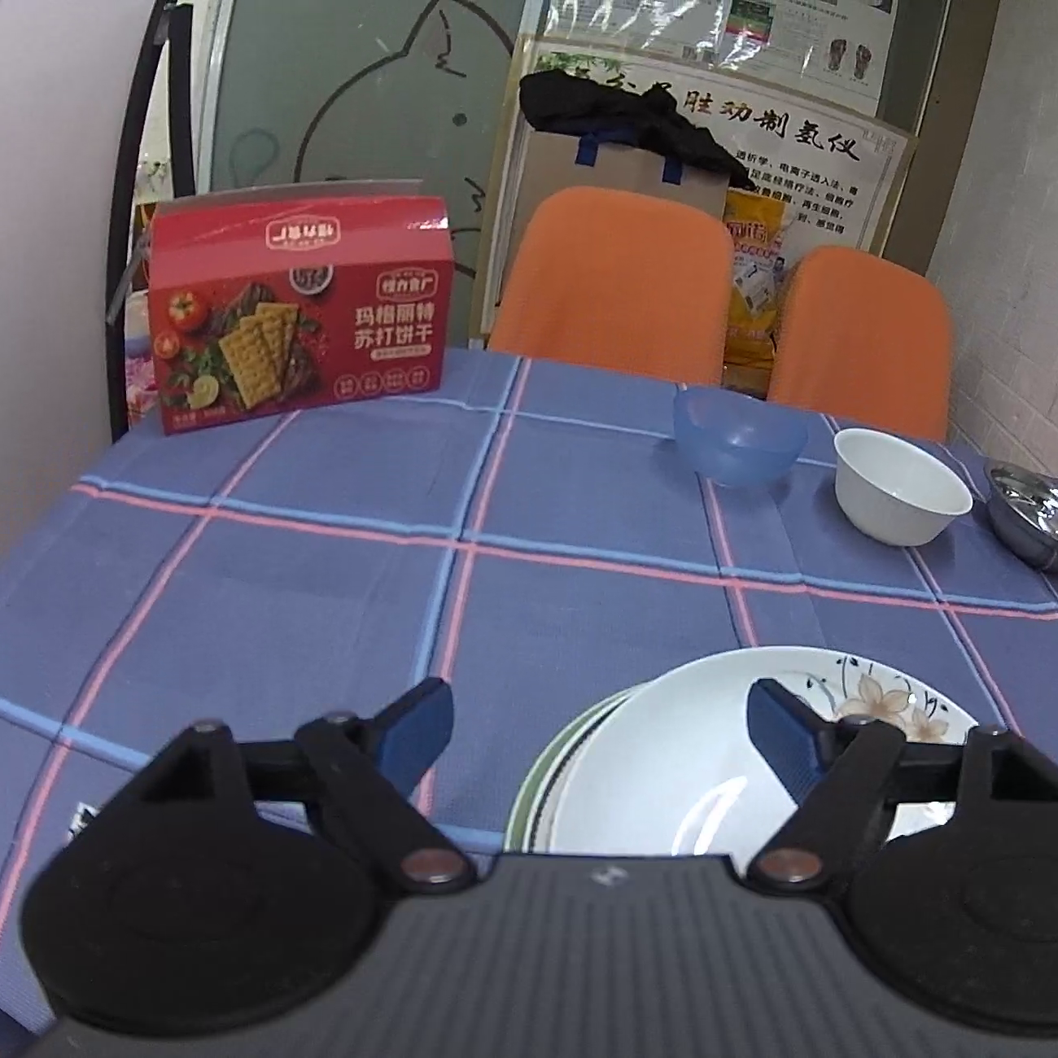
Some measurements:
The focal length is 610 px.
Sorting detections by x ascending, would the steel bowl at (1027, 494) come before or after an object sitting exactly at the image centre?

after

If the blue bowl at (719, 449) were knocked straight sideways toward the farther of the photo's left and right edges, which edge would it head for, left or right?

left

